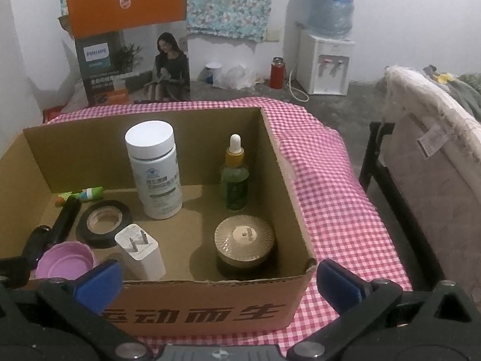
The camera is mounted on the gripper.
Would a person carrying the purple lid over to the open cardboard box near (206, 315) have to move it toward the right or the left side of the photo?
Right.
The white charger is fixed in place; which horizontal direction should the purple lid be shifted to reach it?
Right.
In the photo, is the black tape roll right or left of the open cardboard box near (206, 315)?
Left.
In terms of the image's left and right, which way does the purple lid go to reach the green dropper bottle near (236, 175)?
Right.
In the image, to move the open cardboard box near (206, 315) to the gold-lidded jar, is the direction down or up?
Up.
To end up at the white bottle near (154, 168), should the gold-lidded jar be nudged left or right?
Left.
